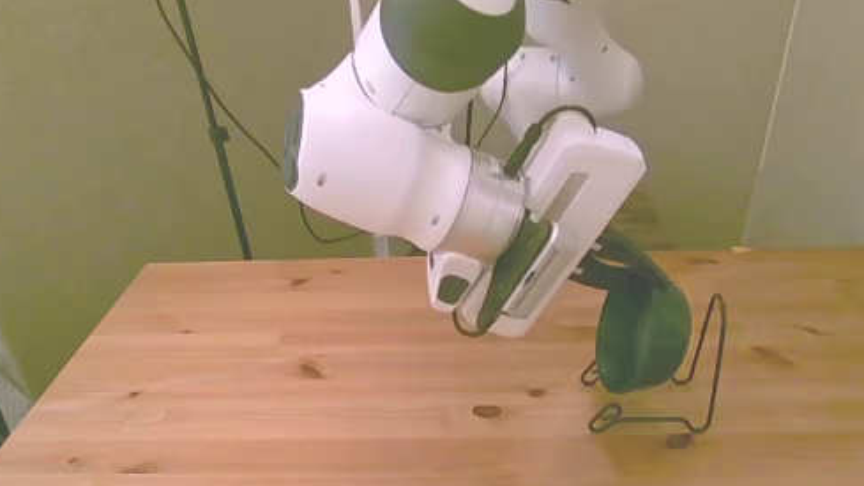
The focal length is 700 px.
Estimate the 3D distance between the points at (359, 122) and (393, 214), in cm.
6.7
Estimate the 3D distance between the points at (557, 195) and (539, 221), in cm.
2.7
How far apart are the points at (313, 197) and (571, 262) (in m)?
0.217
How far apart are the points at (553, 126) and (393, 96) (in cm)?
11.9
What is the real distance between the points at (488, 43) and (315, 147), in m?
0.134
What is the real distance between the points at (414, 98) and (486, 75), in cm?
5.7
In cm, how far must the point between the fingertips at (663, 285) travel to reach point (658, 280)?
2.3
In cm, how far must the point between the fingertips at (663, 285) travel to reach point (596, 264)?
7.9
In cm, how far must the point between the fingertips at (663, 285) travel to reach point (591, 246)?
9.5
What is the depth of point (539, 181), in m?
0.521
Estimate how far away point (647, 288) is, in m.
0.610
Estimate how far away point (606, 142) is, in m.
0.513
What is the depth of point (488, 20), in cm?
44.7
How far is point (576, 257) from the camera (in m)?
0.572
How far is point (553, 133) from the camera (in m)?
0.510
